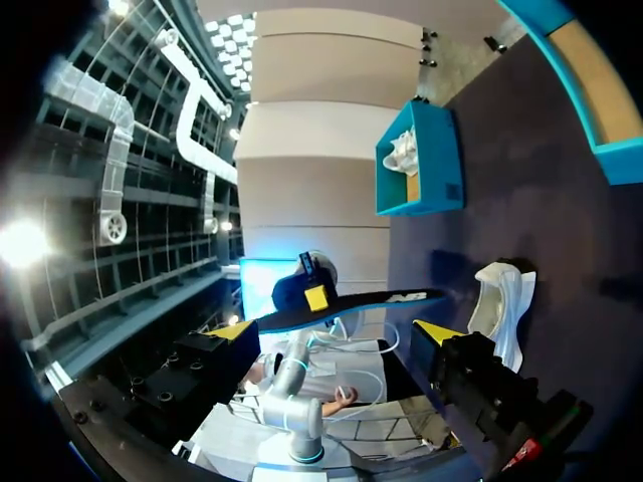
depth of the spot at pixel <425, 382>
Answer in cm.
59.8 cm
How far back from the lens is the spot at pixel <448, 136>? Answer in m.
0.463 m
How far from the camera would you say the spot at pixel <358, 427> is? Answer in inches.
56.4 in
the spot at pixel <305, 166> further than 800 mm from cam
yes
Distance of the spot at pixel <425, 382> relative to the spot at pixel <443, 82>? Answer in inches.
91.5 in
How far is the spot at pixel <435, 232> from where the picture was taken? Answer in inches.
24.8 in
